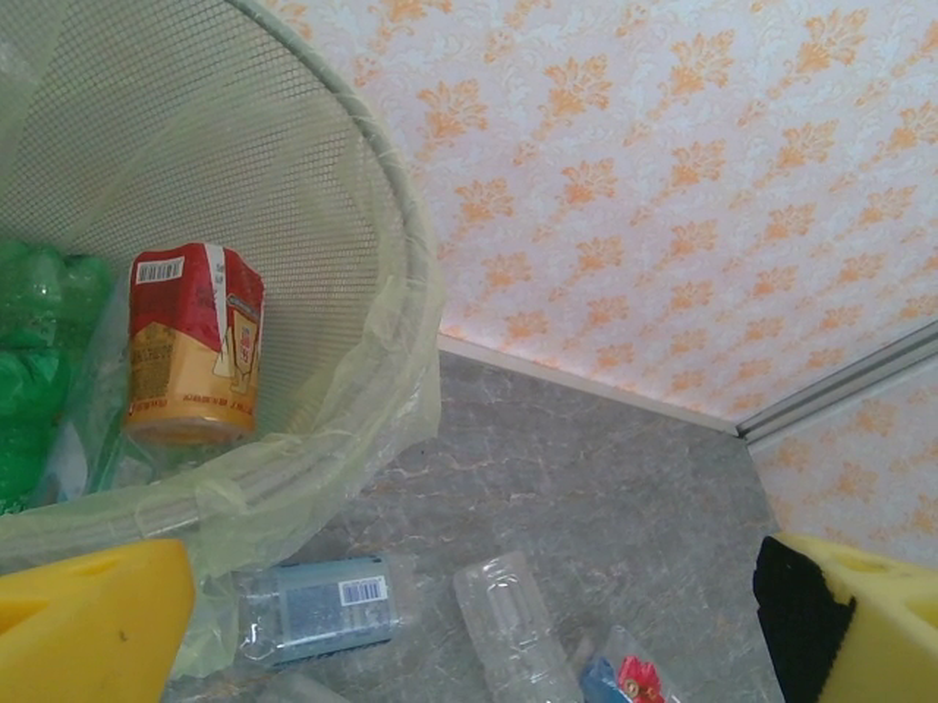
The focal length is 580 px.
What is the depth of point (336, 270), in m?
0.27
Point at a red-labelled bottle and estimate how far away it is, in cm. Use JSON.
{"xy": [192, 344], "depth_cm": 26.3}
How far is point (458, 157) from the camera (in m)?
0.47
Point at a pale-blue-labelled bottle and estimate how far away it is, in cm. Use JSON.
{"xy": [315, 607], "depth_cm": 35.2}
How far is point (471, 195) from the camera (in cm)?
51.0
